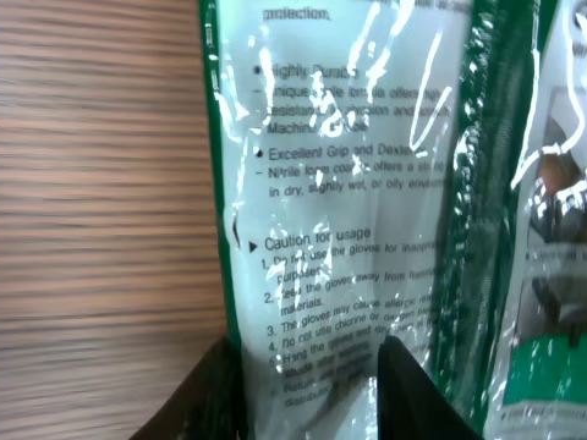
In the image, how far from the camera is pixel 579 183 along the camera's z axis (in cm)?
10.0

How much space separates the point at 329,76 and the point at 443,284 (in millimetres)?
58

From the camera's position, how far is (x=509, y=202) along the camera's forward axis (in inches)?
3.85

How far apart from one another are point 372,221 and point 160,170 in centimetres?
4.8

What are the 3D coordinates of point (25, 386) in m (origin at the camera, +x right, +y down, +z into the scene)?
(-0.062, 0.038, 0.094)

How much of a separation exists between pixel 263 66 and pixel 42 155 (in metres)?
0.05

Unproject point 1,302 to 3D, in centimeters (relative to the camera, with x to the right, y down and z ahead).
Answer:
(-6.3, 1.8, 8.9)

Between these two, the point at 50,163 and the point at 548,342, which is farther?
the point at 548,342

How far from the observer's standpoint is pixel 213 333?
0.324 ft

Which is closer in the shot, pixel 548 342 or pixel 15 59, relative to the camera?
pixel 15 59

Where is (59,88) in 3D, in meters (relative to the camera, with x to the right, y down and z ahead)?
(-0.047, -0.026, 0.082)

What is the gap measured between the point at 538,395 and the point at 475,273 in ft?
0.15

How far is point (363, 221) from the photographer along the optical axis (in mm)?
90

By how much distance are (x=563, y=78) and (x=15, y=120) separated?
12.4 centimetres

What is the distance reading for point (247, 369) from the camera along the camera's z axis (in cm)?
8.7

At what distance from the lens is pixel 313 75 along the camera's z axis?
0.08 metres

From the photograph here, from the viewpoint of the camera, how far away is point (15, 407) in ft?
0.31

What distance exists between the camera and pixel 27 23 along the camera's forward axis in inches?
3.09

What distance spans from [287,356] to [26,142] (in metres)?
0.07

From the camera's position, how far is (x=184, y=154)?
0.09 m

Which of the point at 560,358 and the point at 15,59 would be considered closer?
the point at 15,59
